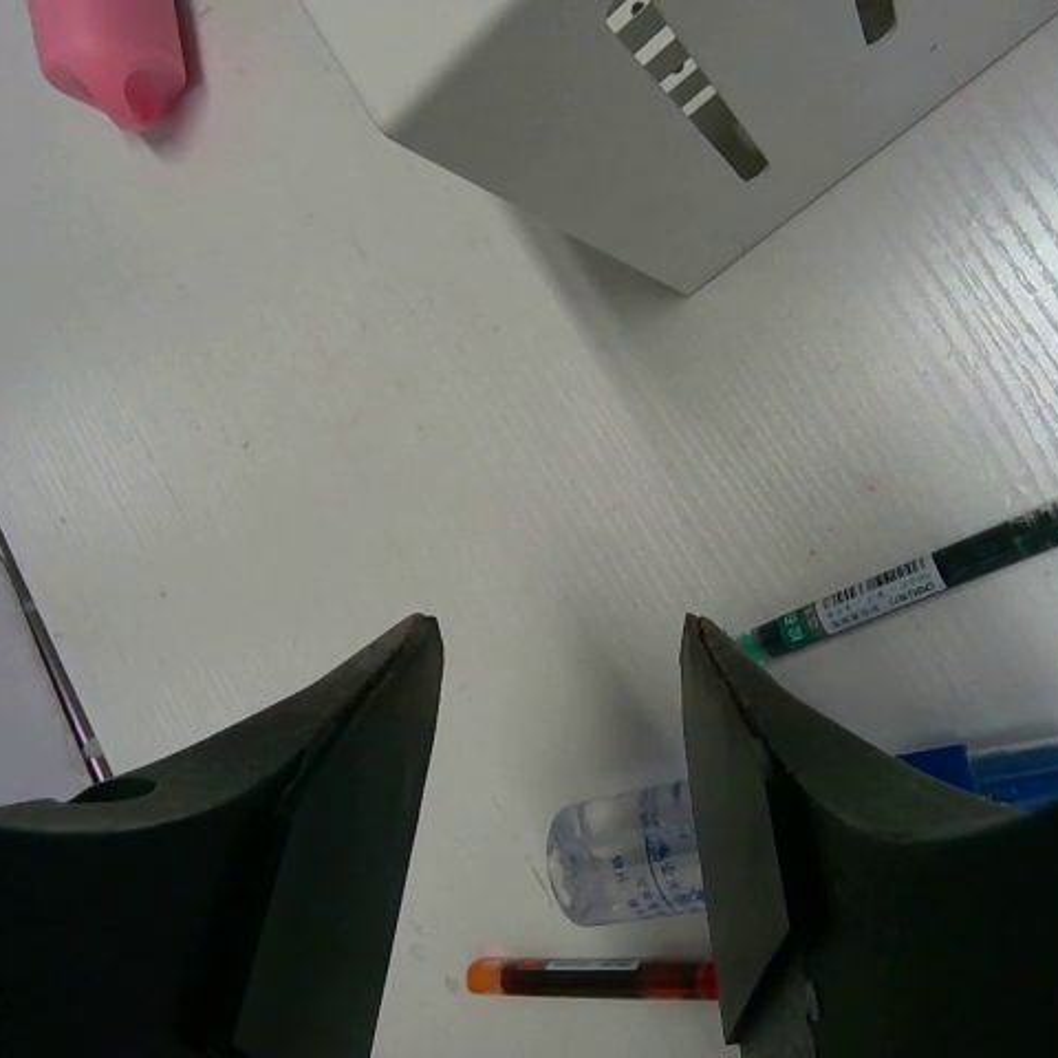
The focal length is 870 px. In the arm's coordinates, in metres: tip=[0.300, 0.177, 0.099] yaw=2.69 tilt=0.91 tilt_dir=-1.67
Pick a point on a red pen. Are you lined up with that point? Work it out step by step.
Red pen: at (574, 975)
Where the gripper would land if lowered vertically: (706, 589)
Error right in the image: about -0.037 m
Error up in the image: about -0.114 m
Image right, in the arm's axes = (cos(yaw), sin(yaw)) = (cos(2.69), sin(2.69)) = (-0.900, 0.436)
Image up, in the arm's axes = (-sin(yaw), cos(yaw)) = (-0.436, -0.900)
Move = error right * image right + error up * image up = -0.037 * (-0.900, 0.436) + (-0.114) * (-0.436, -0.900) = (0.083, 0.086) m
Goal = tip + move = (0.300, 0.177) + (0.083, 0.086) = (0.383, 0.263) m
Length of the move = sqrt(0.083^2 + 0.086^2) = 0.120 m
Lined up (within 0.02 m)? 0.120 >= 0.02, so no
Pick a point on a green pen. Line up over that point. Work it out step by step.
Green pen: at (992, 552)
Where the gripper would land if lowered vertically: (706, 589)
Error right in the image: about 0.069 m
Error up in the image: about 0.013 m
Image right, in the arm's axes = (cos(yaw), sin(yaw)) = (cos(2.69), sin(2.69)) = (-0.900, 0.436)
Image up, in the arm's axes = (-sin(yaw), cos(yaw)) = (-0.436, -0.900)
Move = error right * image right + error up * image up = 0.069 * (-0.900, 0.436) + 0.013 * (-0.436, -0.900) = (-0.068, 0.018) m
Goal = tip + move = (0.300, 0.177) + (-0.068, 0.018) = (0.232, 0.195) m
Length of the move = sqrt((-0.068)^2 + 0.018^2) = 0.070 m
Lined up before moving (within 0.02 m)? 0.070 >= 0.02, so no
